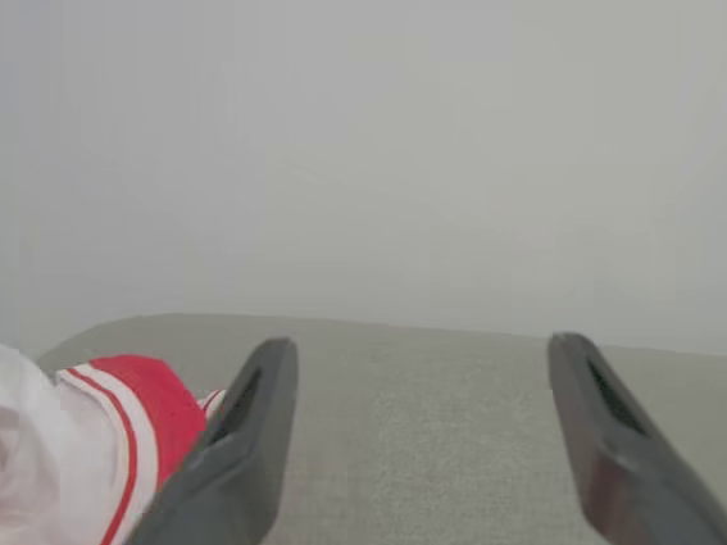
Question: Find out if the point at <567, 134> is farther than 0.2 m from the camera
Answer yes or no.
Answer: Yes

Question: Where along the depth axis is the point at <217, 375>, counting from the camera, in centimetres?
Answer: Around 42.1 cm

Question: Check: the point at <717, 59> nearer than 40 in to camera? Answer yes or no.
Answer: Yes

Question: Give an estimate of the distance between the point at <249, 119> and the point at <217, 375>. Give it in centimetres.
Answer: Around 27.3 cm

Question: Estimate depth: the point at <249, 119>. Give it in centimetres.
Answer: Around 59.6 cm

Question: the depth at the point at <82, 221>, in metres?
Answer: Around 0.662 m

